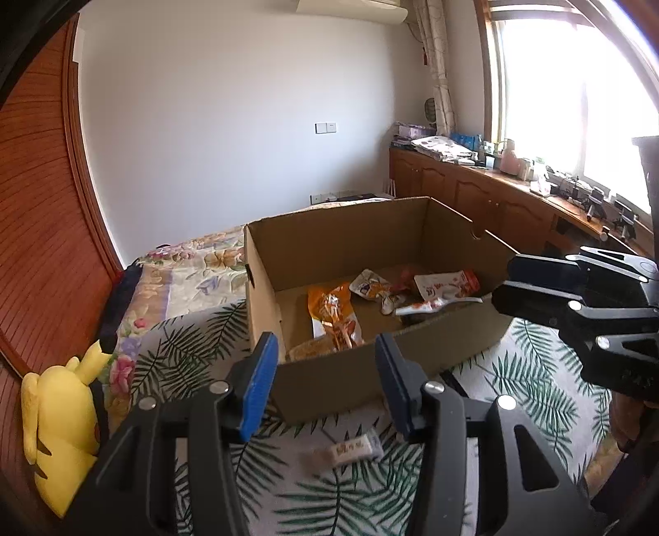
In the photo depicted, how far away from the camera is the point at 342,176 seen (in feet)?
6.76

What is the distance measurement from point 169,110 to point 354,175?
5.354 feet

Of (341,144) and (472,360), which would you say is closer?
(472,360)

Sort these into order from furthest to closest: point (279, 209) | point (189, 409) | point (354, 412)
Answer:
point (279, 209) → point (354, 412) → point (189, 409)

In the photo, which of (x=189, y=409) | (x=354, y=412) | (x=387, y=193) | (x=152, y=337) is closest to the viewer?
(x=189, y=409)

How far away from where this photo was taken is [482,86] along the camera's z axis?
1212 mm

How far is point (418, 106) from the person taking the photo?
187.0 centimetres

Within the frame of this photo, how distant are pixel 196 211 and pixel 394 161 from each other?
1724 mm

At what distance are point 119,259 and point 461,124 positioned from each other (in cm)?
307.9

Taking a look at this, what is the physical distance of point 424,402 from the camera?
0.07 m

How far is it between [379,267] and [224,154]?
5.602 ft

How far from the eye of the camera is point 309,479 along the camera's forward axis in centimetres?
17.7

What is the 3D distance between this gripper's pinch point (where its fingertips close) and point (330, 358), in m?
0.04

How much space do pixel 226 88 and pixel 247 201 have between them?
0.93 meters

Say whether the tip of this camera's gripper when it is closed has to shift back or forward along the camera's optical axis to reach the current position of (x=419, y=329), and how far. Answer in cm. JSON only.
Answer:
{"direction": "forward", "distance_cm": 4.4}

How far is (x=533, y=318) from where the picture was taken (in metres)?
0.09

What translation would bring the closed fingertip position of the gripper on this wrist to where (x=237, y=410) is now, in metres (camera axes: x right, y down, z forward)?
(-0.029, 0.009, -0.061)

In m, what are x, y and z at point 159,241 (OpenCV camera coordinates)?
(-1.405, -0.271, 1.767)

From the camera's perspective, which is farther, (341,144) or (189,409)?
(341,144)

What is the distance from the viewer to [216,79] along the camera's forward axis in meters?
1.27

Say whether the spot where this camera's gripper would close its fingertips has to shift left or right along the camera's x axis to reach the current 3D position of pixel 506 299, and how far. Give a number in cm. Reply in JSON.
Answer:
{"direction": "right", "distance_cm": 9.4}

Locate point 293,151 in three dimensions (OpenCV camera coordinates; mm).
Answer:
(-271, -953, 1802)

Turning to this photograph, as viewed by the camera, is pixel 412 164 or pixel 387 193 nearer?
pixel 412 164

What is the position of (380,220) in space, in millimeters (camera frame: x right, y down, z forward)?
(84, -84, 389)

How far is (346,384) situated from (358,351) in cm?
4.6

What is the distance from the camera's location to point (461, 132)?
5.280 feet

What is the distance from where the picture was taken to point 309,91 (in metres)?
1.56
